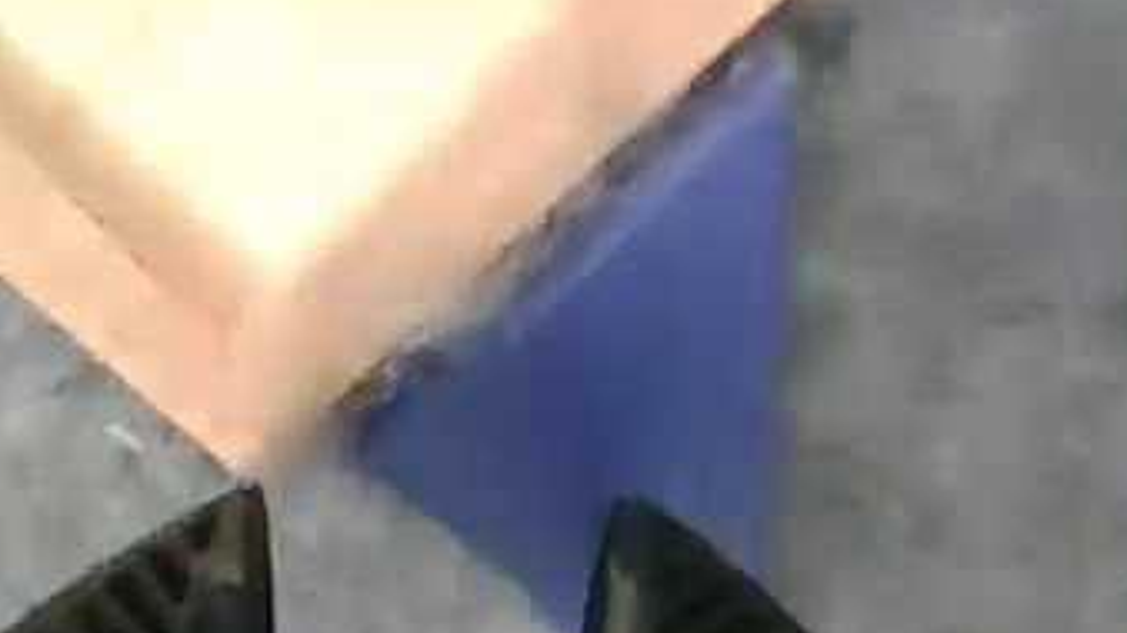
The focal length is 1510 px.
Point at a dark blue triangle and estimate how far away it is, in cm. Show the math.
Position in the image: (618, 341)
Endpoints: (548, 229), (776, 477)
Apparent span = √((776 - 548)² + (477 - 229)²) = 337 px
True span ≈ 2.8 cm
Depth = focal length · true span / apparent span = 1510 · 2.8 / 337 = 12.5 cm
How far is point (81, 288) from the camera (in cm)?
11.8
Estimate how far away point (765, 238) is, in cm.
11.6
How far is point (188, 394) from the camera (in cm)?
12.1
